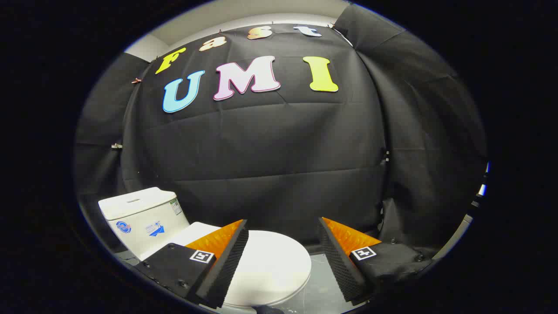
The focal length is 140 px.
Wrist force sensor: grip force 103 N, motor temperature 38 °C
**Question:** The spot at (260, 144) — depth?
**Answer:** I'd say 656 mm.

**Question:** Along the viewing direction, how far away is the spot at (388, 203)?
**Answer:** The spot at (388, 203) sits about 653 mm away.

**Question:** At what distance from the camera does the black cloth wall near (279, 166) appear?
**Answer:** I'd estimate 665 mm.

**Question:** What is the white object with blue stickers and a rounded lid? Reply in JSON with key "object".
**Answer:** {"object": "toilet"}

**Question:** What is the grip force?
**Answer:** 103 N

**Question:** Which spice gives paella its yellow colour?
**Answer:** saffron

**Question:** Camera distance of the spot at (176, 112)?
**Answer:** 626 mm, roughly.

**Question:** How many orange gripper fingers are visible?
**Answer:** two

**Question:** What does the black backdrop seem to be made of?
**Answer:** cloth

